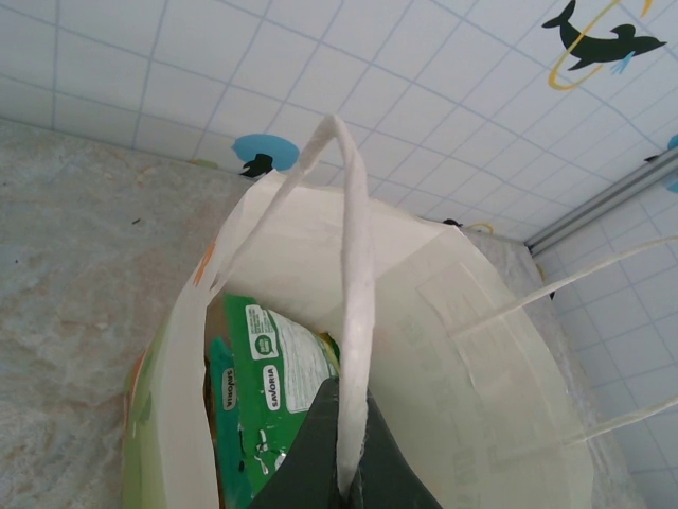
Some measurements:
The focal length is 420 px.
**Question:** Which way, up or down in the wrist camera picture, should the jaws move so they point straight at the bag at (477,407)?
**Answer:** down

**Question:** How distant is the green packet at (283,361) from the gripper fingertips?
**Answer:** 13.1 cm

**Question:** Is the bag at (477,407) on the left or right of the gripper as seen in the photo?
**Answer:** right

**Question:** What advance is still needed to bring the fingertips level with the bag at (477,407)?
**Answer:** 11.2 cm

